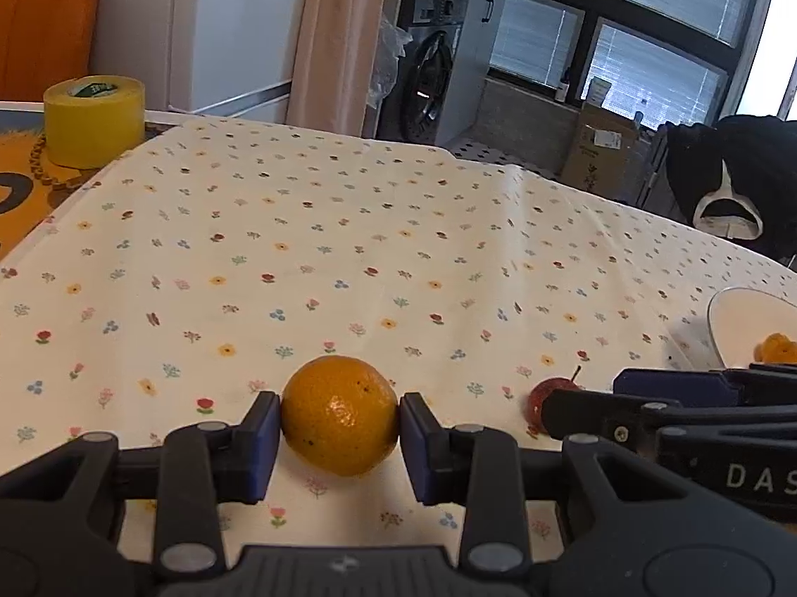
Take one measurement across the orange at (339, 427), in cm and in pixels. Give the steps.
Actual size ~ 3.7 cm
Opposite edges: (339, 356), (339, 477)
Size in pixels = 477 - 356 = 121 px
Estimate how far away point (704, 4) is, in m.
1.867
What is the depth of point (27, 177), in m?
0.322
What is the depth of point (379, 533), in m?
0.164
